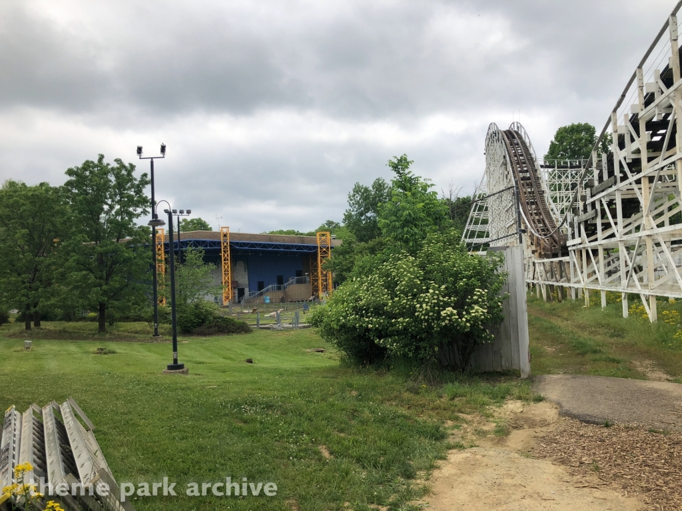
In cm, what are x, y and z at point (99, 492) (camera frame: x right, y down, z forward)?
(-177, 173, 342)

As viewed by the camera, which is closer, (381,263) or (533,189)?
(381,263)

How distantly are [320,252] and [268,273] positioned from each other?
733cm

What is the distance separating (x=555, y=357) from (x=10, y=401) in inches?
465

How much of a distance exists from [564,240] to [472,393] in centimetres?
2155

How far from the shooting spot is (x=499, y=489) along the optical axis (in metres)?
4.38

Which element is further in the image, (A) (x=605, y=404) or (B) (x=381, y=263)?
(B) (x=381, y=263)

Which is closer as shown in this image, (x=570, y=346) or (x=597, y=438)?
(x=597, y=438)

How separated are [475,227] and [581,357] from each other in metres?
38.5

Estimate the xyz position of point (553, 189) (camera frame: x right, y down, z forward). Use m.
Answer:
(22.09, -6.81, 48.47)

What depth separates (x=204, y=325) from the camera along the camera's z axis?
27.6 metres

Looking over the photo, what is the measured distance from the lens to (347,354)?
12336 mm

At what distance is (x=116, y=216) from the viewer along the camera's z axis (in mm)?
24906

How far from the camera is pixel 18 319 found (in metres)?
29.2

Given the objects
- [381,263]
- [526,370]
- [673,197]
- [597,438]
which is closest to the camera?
[597,438]

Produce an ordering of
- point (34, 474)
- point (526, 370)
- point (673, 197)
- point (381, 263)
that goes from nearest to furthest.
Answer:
point (34, 474) → point (526, 370) → point (381, 263) → point (673, 197)

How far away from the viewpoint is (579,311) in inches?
791

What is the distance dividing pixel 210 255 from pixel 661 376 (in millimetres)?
52632

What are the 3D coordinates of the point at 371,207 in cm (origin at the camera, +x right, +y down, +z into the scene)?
(446, -701, 6875)

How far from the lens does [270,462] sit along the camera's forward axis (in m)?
5.07

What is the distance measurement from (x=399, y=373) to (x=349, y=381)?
43.5 inches

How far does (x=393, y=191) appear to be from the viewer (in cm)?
1327

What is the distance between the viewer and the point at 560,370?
10.3 m
